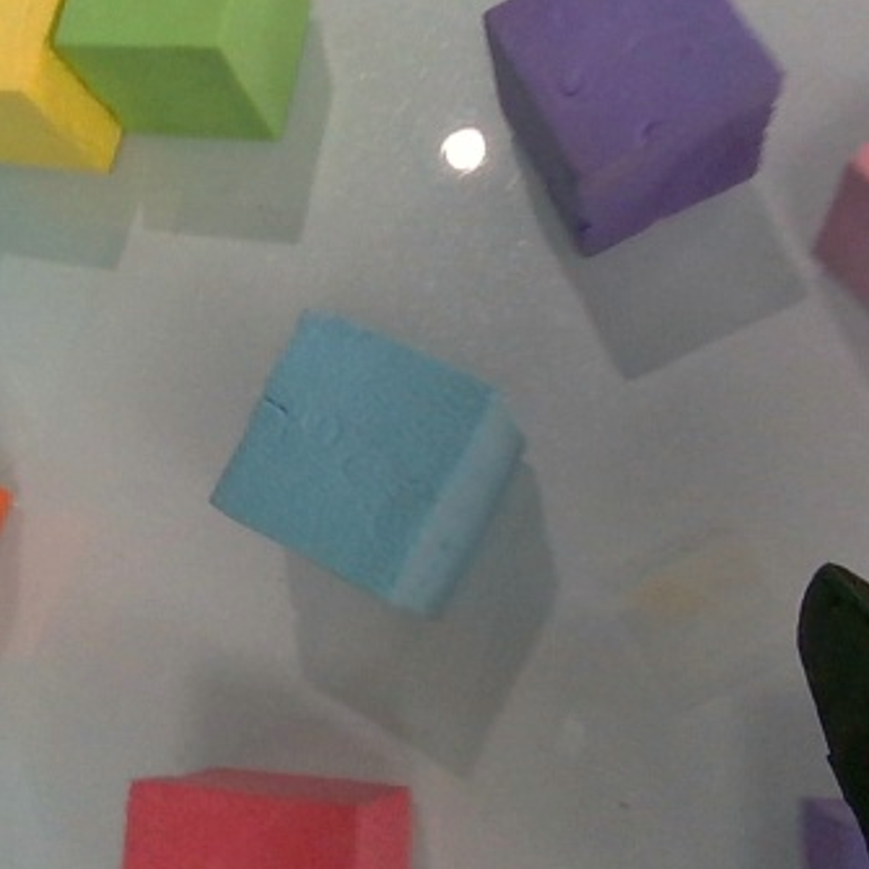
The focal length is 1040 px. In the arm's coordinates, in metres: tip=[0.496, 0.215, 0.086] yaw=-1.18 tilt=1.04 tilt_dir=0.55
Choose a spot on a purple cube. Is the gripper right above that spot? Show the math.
Purple cube: at (636, 84)
Where the gripper would land: (515, 799)
Error right in the picture ≈ 0.053 m
Error up in the picture ≈ 0.166 m
Picture right, in the arm's axes = (cos(yaw), sin(yaw)) = (cos(-1.18), sin(-1.18)) = (0.381, -0.925)
Picture up, in the arm's axes = (-sin(yaw), cos(yaw)) = (0.925, 0.381)
Move = error right · picture right + error up · picture up = 0.053 · (0.381, -0.925) + 0.166 · (0.925, 0.381) = (0.174, 0.014) m
Goal = tip + move = (0.496, 0.215) + (0.174, 0.014) = (0.670, 0.229) m
Distance to move = √(0.174² + 0.014²) = 0.175 m
Lined up (within 0.02 m)? 0.175 ≥ 0.02, so no
